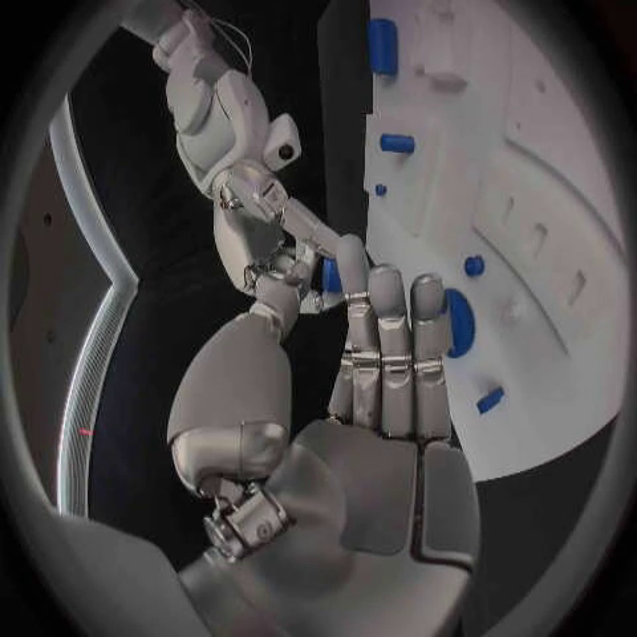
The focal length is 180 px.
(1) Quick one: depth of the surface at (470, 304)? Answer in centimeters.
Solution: 14.0 cm
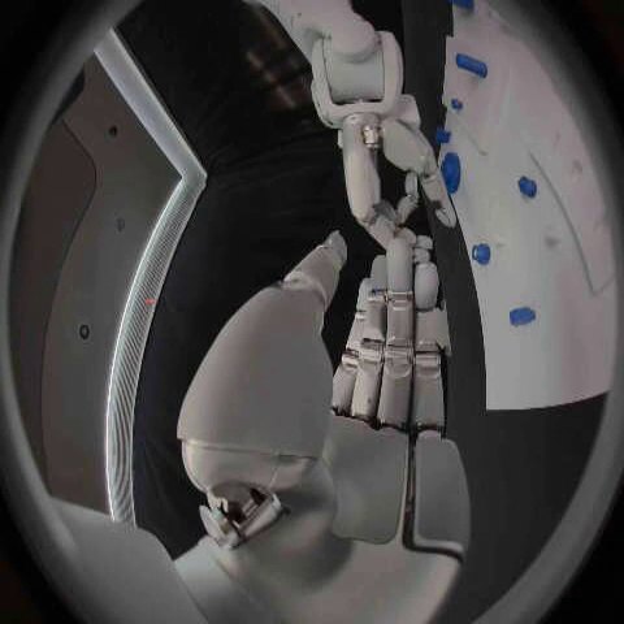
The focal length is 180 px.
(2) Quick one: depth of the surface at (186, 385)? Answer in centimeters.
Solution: 77.0 cm
